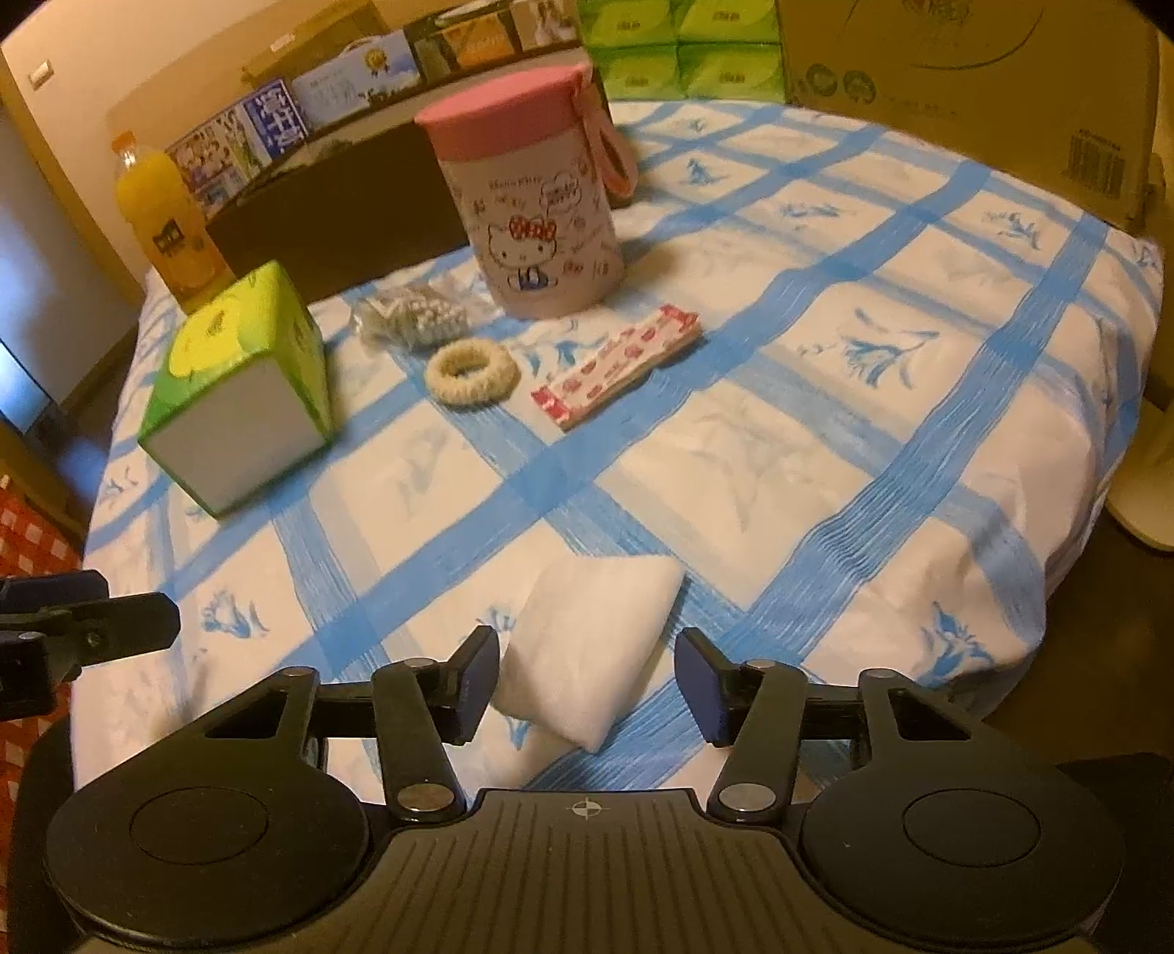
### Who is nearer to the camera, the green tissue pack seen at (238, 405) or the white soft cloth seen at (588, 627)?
white soft cloth

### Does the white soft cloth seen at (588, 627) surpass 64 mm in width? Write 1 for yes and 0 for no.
0

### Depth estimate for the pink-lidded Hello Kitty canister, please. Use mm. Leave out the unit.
230

